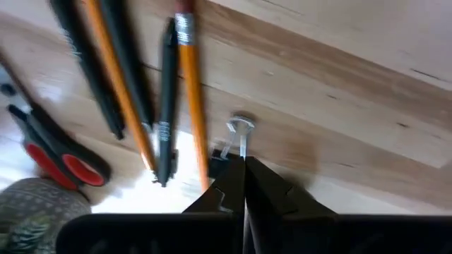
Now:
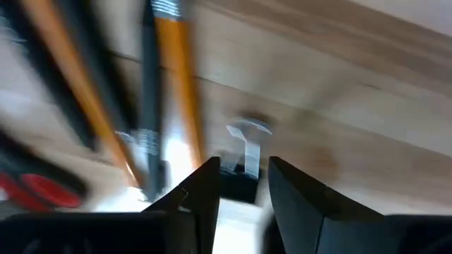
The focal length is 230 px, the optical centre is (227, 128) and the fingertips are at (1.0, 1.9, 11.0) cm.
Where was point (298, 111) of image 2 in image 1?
[278, 113]
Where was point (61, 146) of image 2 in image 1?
[92, 132]
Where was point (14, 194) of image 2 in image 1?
[51, 172]
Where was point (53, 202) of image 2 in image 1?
[83, 181]
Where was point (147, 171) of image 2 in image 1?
[159, 155]
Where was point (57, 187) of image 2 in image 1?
[88, 168]
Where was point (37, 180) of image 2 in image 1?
[74, 162]
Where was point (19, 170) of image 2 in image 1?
[60, 151]
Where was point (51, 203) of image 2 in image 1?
[81, 182]
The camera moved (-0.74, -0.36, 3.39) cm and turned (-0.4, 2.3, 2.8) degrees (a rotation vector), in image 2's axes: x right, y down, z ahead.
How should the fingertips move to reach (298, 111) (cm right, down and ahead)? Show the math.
Match in image 1: (278, 113)
Lens distortion: small
With the camera's turn undone = (278, 113) rotated by (0.4, -2.3, -2.8) degrees = (268, 109)
Disparity in x = 268 - 298 = -30 px
Pixels from centre = 268 - 227 = 41 px
Depth = (focal length × move right - pixels from centre × move ahead) / disparity = (230 × (-0.74) - 41 × 3.39) / (-30) = (-170.2 - 138.99) / (-30) = -309.19 / (-30) = 10.3 cm
Right of the camera = (x - centre x) × depth / focal length = (298 - 227) × 10.3 / 230 = 3.2 cm
Down from the camera = (y - centre y) × depth / focal length = (111 - 128) × 10.3 / 230 = -0.8 cm
From the fingertips = (right, down, depth) - fingertips = (3.2, -0.8, 10.3) - (1.0, 1.9, 11.0) = (2.2, -2.7, -0.7) cm
Between the fingers? no
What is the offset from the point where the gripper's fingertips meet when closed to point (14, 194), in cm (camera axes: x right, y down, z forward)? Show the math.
Match in image 1: (51, 172)
Lens distortion: small
With the camera's turn undone = (51, 172) rotated by (0.4, -2.3, -2.8) degrees = (39, 181)
Disparity in x = 39 - 14 = 25 px
Pixels from centre = 39 - 227 = -188 px
Depth = (focal length × move right - pixels from centre × move ahead) / disparity = (230 × (-0.74) - (-188) × 3.39) / 25 = (-170.2 - (-637.32)) / 25 = 467.12 / 25 = 18.7 cm
Right of the camera ≈ -17.6 cm
Down from the camera ≈ 5.4 cm
From the fingertips = (right, down, depth) - fingertips = (-17.6, 5.4, 18.7) - (1.0, 1.9, 11.0) = (-18.6, 3.5, 7.7) cm
Between the fingers? no
